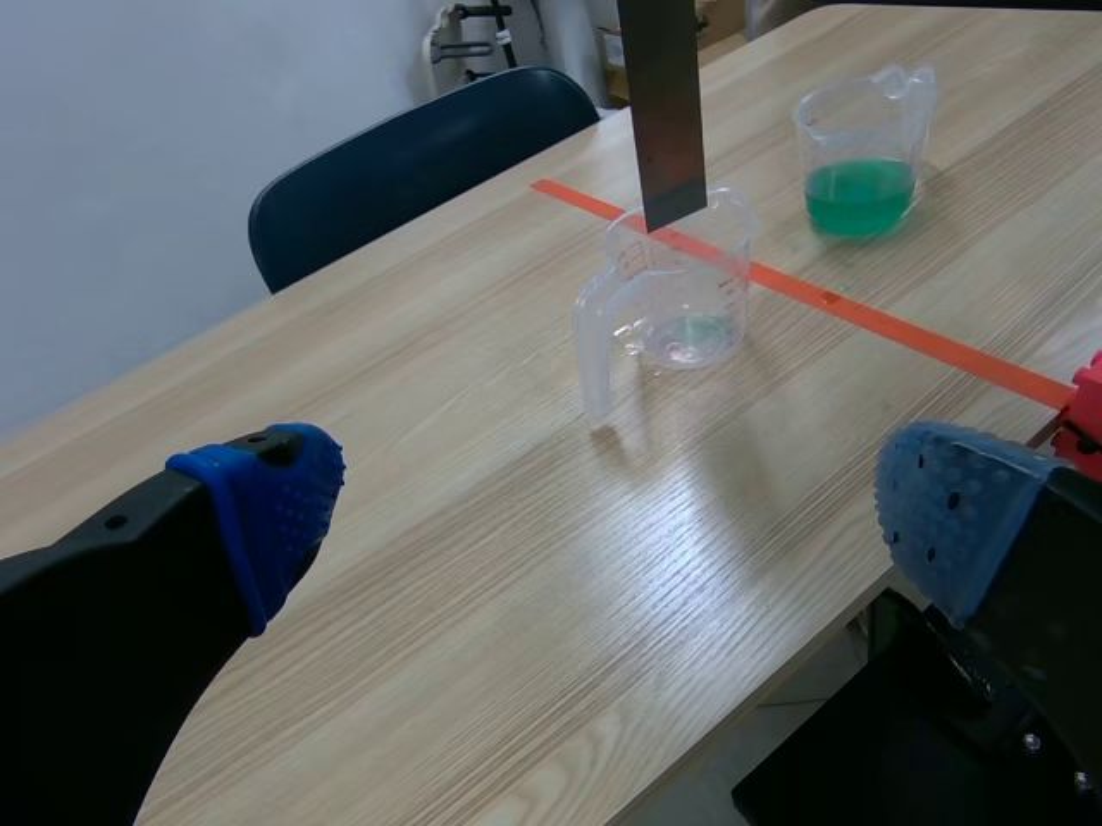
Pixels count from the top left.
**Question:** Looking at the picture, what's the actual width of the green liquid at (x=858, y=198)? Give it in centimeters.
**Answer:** 7.3 cm

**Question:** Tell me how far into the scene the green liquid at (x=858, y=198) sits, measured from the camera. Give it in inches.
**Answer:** 19.0 in

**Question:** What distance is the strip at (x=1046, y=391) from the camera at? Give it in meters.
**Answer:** 0.360 m

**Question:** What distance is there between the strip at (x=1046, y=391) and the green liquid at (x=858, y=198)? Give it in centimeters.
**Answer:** 19.5 cm

